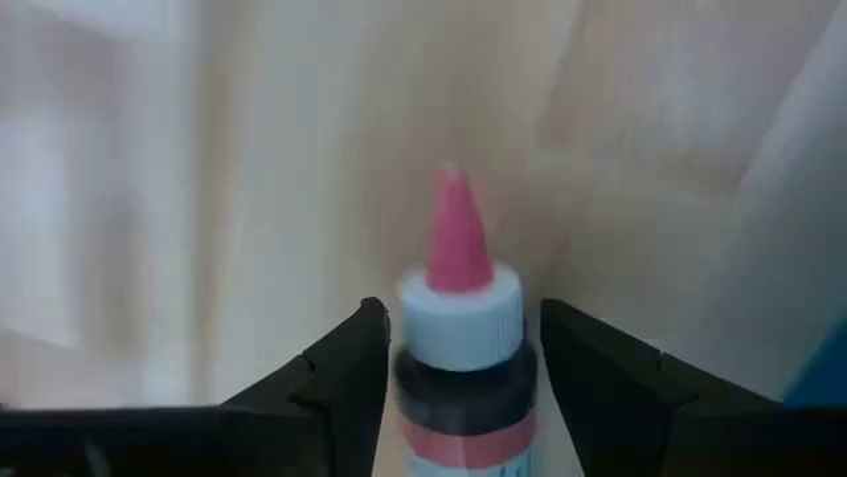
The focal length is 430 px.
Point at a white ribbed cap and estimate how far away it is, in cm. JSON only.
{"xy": [463, 326], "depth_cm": 9.4}
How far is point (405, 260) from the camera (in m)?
0.118
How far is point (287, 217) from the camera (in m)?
0.120
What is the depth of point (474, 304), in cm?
9.5
